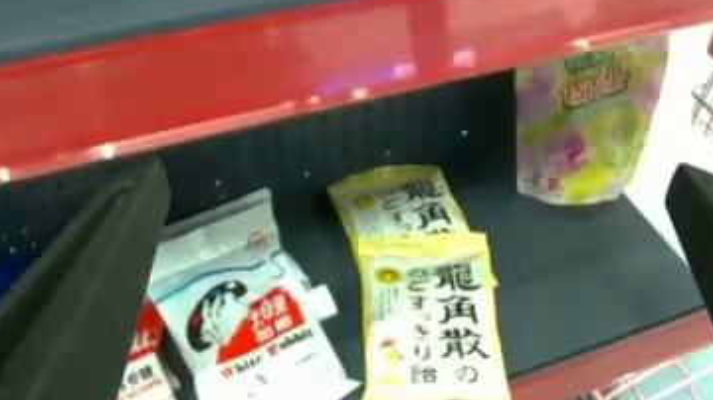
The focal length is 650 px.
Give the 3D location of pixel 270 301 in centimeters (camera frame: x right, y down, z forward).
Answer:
(-7.8, 9.4, 59.4)

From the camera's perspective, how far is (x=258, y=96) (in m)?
0.257

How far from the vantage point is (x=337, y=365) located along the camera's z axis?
0.582 metres

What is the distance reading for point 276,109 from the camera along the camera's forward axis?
26.1cm

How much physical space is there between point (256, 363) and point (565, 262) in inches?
13.32

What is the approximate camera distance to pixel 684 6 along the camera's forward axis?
0.986 feet

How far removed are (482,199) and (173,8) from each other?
1.794 ft

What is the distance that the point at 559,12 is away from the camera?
0.282m

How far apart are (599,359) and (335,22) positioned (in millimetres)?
487

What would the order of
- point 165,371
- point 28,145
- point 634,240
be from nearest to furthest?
point 28,145 → point 165,371 → point 634,240

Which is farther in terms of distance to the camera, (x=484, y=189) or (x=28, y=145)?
(x=484, y=189)

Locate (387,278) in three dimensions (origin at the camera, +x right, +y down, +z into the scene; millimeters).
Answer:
(31, 78, 640)

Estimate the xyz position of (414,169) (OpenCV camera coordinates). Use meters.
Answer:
(0.069, -0.034, 0.754)

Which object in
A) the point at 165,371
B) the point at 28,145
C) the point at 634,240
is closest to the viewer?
the point at 28,145

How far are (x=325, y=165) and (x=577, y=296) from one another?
302mm

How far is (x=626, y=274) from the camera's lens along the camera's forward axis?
668 mm

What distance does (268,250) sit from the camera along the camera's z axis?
2.078 feet

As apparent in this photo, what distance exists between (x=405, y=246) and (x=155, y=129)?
0.443 meters

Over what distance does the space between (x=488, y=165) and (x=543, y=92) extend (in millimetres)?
131

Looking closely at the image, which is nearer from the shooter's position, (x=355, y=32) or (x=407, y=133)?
(x=355, y=32)

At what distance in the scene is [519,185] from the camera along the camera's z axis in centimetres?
74.0

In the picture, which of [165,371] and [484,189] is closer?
[165,371]

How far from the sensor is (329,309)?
0.617 metres
